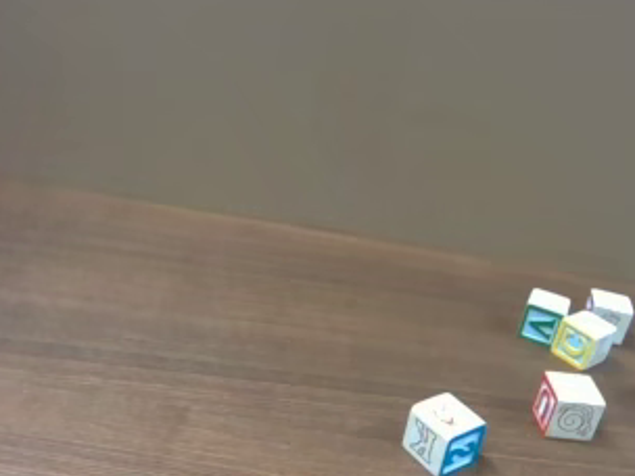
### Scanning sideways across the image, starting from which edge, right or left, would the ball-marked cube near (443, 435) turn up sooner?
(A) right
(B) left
A

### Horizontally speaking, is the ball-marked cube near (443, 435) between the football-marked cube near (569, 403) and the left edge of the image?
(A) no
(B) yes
B

